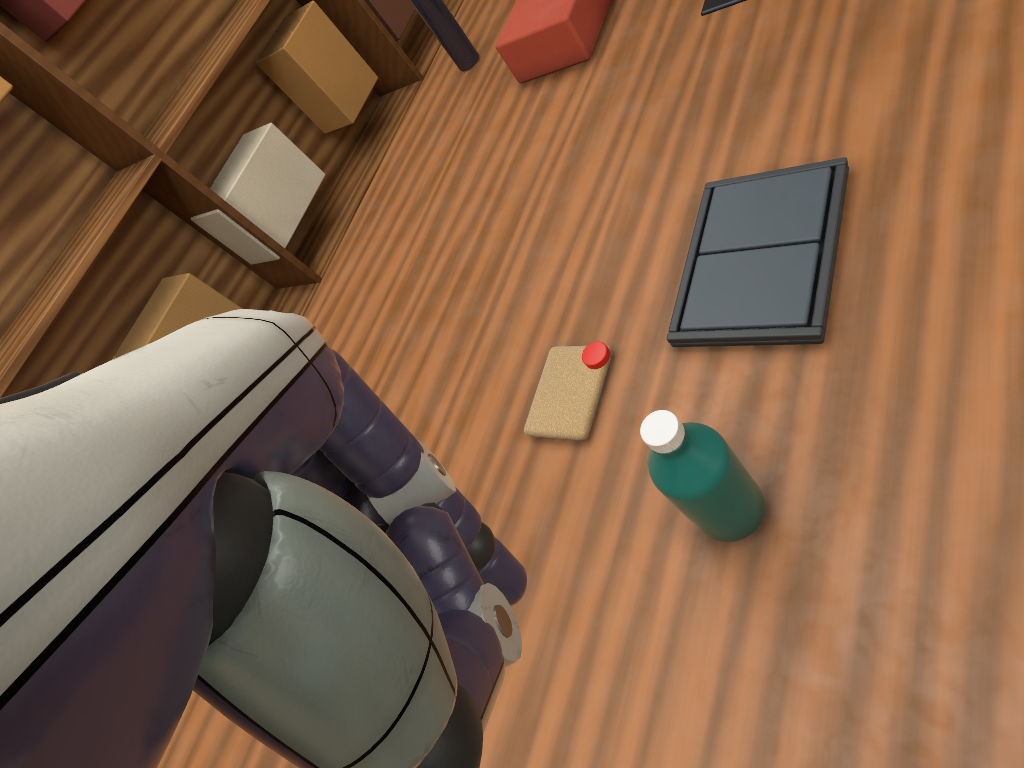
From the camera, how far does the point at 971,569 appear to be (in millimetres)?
535

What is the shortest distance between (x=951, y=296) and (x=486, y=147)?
924 mm

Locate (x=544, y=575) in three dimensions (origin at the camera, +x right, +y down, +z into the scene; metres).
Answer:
(0.039, 0.228, 0.754)

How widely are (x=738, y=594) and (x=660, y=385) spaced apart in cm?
26.9

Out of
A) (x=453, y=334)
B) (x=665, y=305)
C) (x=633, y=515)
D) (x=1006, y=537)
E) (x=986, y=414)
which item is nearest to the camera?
(x=1006, y=537)

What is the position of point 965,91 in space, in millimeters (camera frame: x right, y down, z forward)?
(544, -351, 761)

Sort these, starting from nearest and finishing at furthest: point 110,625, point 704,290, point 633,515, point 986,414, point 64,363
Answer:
point 110,625 < point 986,414 < point 633,515 < point 704,290 < point 64,363

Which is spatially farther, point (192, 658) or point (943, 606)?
point (943, 606)

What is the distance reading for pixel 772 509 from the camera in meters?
0.647

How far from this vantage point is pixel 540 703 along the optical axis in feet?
2.234

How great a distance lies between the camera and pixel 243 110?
202.0cm

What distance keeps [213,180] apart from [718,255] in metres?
1.701

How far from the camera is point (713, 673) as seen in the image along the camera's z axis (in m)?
0.603

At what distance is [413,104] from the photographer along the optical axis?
162.2cm

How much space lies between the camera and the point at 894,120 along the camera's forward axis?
797mm

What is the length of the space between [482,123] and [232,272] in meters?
1.050

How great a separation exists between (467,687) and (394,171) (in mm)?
1518

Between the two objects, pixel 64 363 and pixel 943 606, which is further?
pixel 64 363

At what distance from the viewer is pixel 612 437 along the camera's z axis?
2.613 feet

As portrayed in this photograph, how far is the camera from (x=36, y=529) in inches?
2.17

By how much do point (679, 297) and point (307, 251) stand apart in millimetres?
1626

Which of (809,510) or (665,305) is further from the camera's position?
(665,305)

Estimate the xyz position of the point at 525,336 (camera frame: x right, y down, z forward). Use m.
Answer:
(0.021, -0.073, 0.973)
